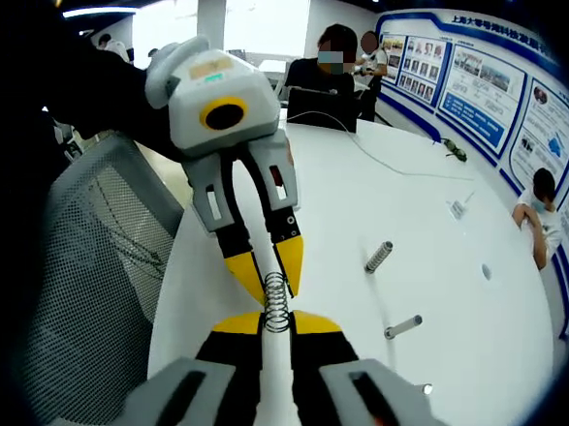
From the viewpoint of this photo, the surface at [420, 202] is 15in away.
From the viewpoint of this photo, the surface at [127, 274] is 8in away.
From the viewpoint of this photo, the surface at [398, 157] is 21in away.
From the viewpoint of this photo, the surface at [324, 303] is 9in away.
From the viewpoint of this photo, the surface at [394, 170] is 18in away.
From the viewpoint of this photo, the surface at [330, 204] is 13in away.
